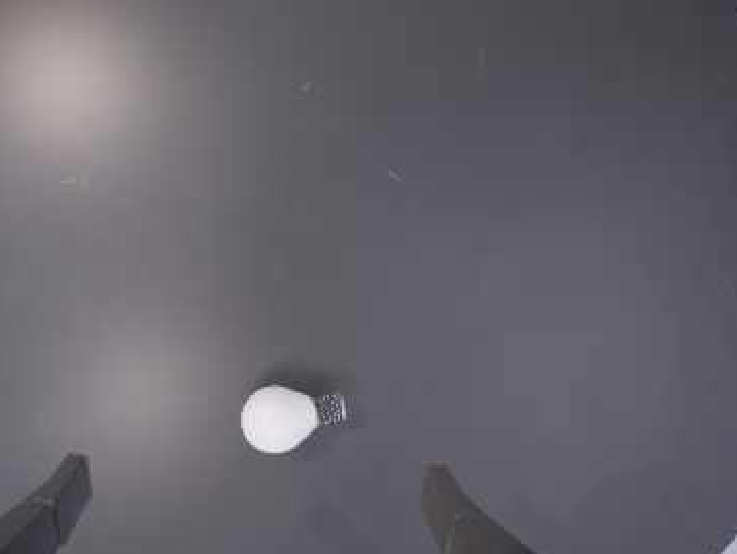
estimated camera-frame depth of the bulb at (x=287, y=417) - 0.195 metres
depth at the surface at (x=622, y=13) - 0.242 metres
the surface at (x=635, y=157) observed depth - 0.254 metres
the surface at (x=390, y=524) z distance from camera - 0.247 metres
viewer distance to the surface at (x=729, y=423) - 0.314 metres
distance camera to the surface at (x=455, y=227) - 0.232 metres
